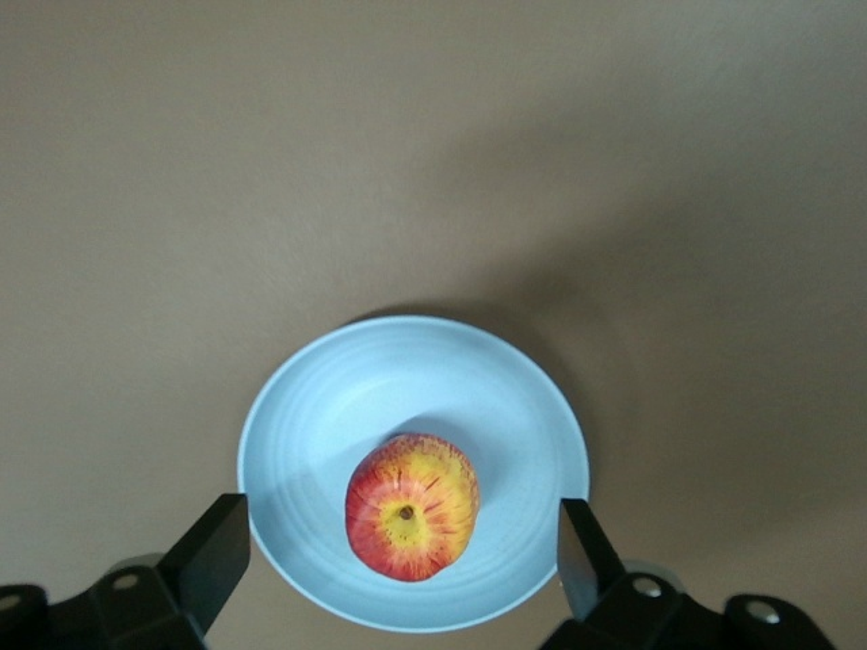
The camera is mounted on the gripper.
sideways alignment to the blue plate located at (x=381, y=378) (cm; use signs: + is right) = -2
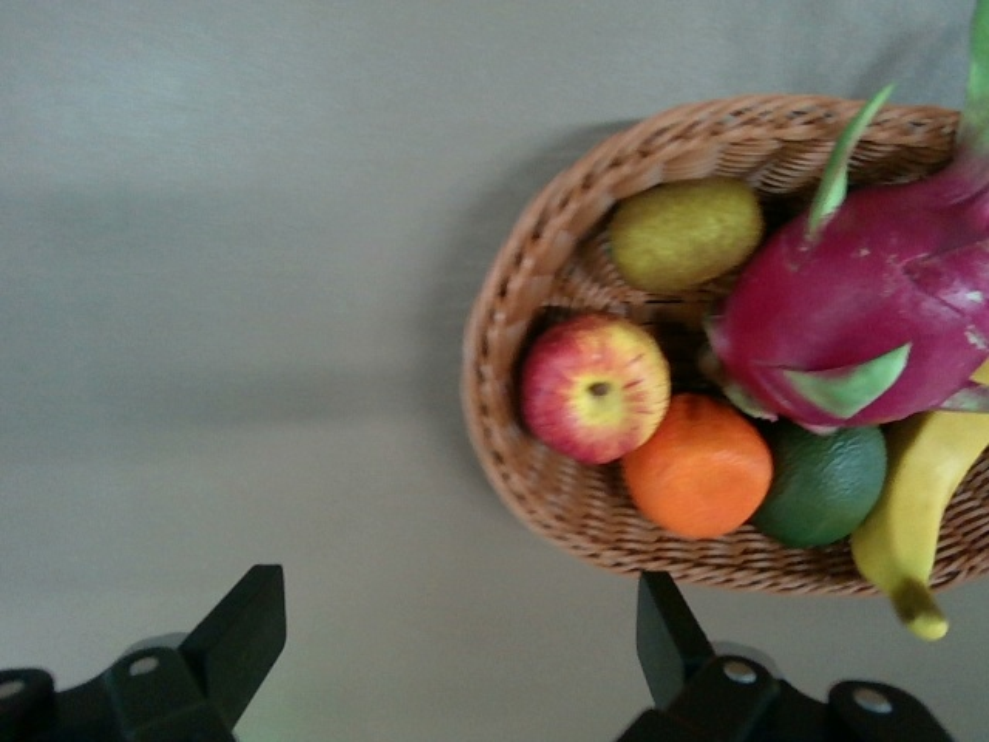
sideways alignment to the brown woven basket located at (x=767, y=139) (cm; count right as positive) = +12
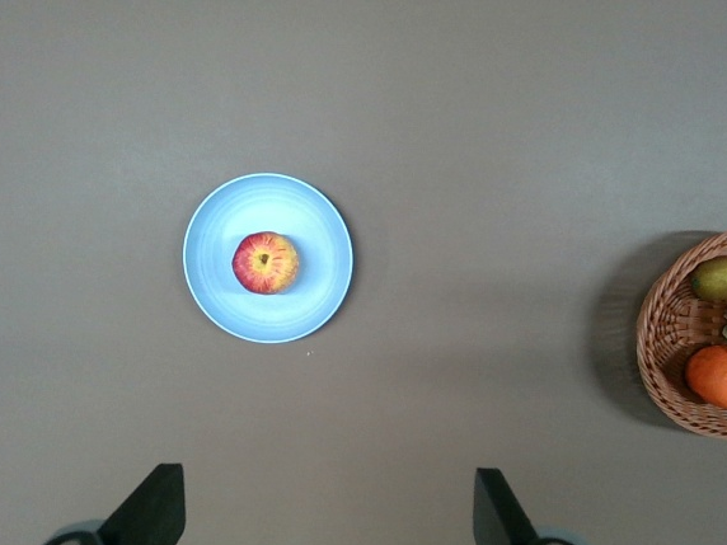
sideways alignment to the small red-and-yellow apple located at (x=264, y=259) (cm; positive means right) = -10
